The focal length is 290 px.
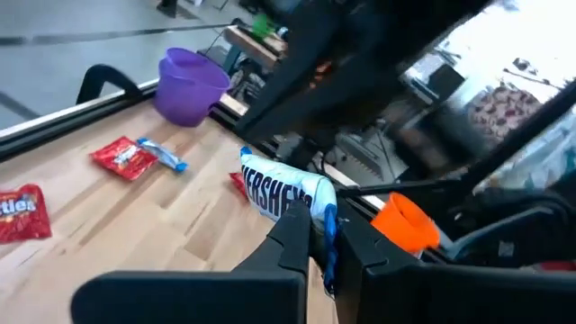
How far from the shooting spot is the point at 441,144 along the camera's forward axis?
176mm

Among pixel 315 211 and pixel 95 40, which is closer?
pixel 315 211

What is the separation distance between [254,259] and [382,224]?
26.75 inches

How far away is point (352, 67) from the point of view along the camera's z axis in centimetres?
15.5

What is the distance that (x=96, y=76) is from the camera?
0.54m

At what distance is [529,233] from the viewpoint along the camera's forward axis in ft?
4.59

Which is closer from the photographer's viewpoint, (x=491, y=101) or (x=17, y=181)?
(x=17, y=181)

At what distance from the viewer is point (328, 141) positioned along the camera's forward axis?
27.09 inches

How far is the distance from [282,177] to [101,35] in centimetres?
309.4

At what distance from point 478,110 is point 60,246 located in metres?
4.09

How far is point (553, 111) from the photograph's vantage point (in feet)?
2.00

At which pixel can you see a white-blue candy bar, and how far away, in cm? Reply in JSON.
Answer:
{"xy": [287, 187], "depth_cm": 11.7}

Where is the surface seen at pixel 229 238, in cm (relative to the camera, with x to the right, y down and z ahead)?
(-9.7, 11.8, 46.7)

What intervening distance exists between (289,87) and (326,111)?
2.7 centimetres

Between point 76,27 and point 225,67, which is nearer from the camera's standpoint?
point 225,67

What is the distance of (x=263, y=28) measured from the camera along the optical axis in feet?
5.92

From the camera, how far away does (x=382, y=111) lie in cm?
16.8

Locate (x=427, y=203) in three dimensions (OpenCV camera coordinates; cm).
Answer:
(35.6, 10.1, 74.9)
